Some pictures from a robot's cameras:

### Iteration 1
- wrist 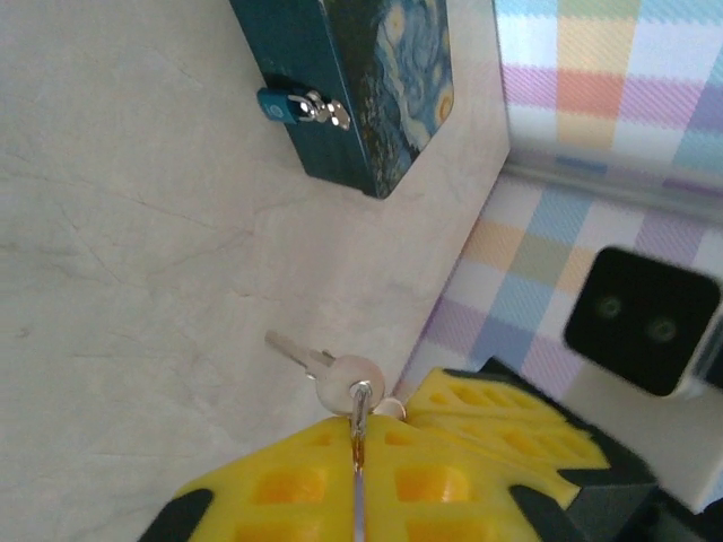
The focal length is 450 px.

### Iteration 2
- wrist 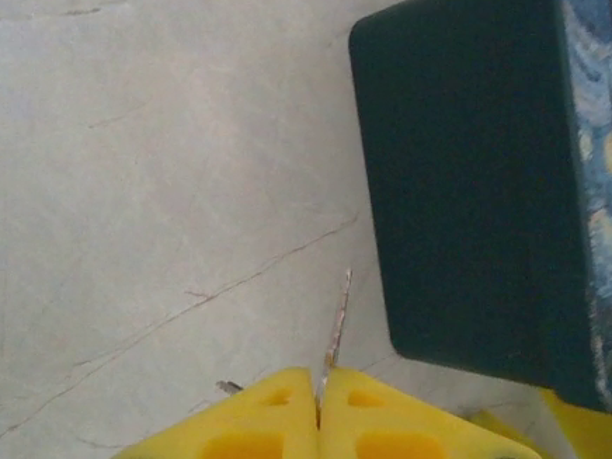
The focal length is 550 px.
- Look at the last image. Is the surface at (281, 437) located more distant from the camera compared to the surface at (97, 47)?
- no

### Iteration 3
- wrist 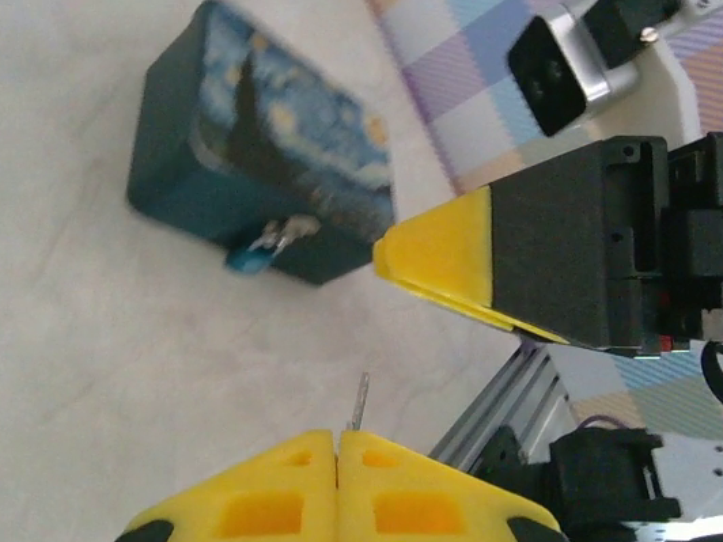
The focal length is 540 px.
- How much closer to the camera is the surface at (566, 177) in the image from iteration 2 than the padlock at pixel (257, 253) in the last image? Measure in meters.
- 0.208 m
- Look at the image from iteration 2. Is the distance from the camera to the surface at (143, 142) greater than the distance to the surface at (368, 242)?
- no
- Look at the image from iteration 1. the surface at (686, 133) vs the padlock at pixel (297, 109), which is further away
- the surface at (686, 133)
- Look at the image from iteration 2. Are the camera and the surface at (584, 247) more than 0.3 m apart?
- no
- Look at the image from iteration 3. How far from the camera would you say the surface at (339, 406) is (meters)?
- 0.387 m
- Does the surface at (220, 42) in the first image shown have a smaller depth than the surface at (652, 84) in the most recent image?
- no
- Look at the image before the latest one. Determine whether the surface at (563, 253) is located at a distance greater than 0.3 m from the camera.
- no
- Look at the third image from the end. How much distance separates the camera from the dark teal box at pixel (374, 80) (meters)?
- 0.284 m
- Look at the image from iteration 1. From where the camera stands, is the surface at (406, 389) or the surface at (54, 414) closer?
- the surface at (54, 414)
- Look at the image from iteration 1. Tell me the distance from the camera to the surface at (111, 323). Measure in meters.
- 0.274 m
